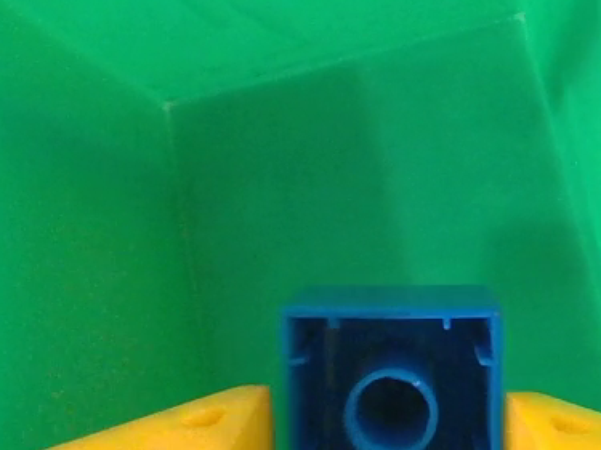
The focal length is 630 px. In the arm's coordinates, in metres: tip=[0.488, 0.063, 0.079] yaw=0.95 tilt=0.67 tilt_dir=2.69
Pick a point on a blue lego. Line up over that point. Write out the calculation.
Blue lego: pixel (390, 415)
Spot straight below the gripper: (388, 423)
Offset right in the image ~ -0.001 m
Offset up in the image ~ 0.001 m
Image right, in the arm's axes = (cos(yaw), sin(yaw)) = (cos(0.95), sin(0.95)) = (0.582, 0.813)
Image up, in the arm's axes = (-sin(yaw), cos(yaw)) = (-0.813, 0.582)
Move = offset right * image right + offset up * image up = -0.001 * (0.582, 0.813) + 0.001 * (-0.813, 0.582) = (-0.001, 0.000) m
Target = tip + move = (0.488, 0.063) + (-0.001, 0.000) = (0.487, 0.063) m
Length of the move = sqrt((-0.001)**2 + 0.000**2) = 0.001 m
Lined up already (within 0.02 m)? 0.001 < 0.02, so yes
